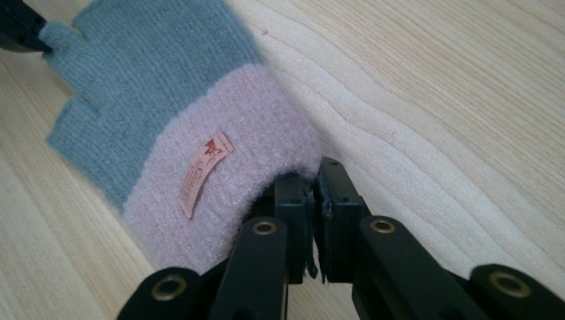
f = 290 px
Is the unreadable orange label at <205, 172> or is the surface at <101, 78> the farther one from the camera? the surface at <101, 78>
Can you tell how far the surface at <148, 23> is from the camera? 0.157 m
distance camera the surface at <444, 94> 0.150 m
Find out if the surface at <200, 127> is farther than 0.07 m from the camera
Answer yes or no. yes
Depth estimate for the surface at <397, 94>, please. 0.151 m
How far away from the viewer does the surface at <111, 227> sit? 0.139 m
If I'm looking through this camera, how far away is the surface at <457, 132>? 0.144 m
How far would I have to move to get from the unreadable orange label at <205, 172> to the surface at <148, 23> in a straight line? 0.108 m
